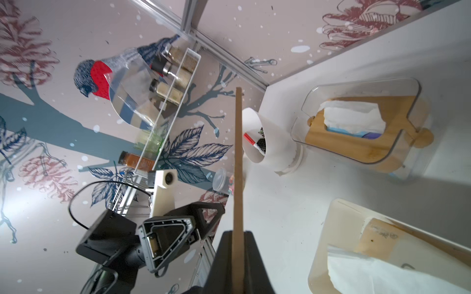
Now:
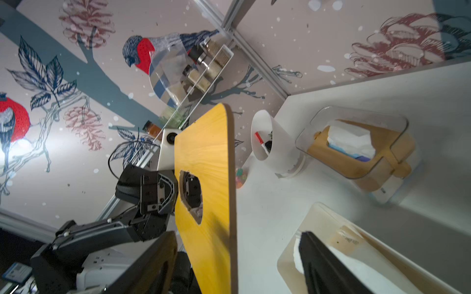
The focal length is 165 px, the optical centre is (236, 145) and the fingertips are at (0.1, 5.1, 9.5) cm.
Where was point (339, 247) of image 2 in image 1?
[377, 247]
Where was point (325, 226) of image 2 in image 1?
[351, 223]
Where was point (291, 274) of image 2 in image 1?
[328, 292]
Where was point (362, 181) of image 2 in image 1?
[384, 163]
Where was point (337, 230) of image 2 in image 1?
[367, 226]
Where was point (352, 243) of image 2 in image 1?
[390, 239]
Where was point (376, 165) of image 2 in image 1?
[397, 141]
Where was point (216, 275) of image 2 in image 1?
out of view
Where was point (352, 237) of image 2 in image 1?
[388, 230]
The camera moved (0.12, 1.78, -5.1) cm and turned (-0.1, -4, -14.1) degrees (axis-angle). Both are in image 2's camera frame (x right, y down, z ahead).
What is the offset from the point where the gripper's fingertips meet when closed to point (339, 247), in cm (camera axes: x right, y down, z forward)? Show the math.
Same point in image 1: (377, 247)
Lens distortion: small
Corrected for the turn = (377, 247) rotated by (0.1, 4, 14.1) degrees = (366, 287)
Parallax in y = 287 - 247 = 40 px
Pixels from centre = 287 - 145 = 142 px
Depth = (focal length * move down - pixels from centre * move ahead) / parallax = (165 * 1.78 - 142 * (-5.1)) / 40 = (293.7 - (-724.2)) / 40 = 1017.9 / 40 = 25.4 cm
Right of the camera: about 15.9 cm
Down from the camera: about 14.6 cm
From the fingertips = (right, down, depth) - fingertips = (15.9, 14.6, 25.4) - (0.1, 5.1, 9.5) = (15.8, 9.5, 15.9) cm
Between the fingers? no
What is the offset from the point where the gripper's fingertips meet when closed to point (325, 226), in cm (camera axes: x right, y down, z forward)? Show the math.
Same point in image 1: (351, 223)
Lens distortion: small, but non-square pixels can throw off triangulation
Depth: about 28.9 cm
Right of the camera: about 15.6 cm
Down from the camera: about 13.2 cm
From the fingertips = (right, down, depth) - fingertips = (15.6, 13.2, 28.9) - (0.1, 5.1, 9.5) = (15.5, 8.1, 19.4) cm
Between the fingers? no
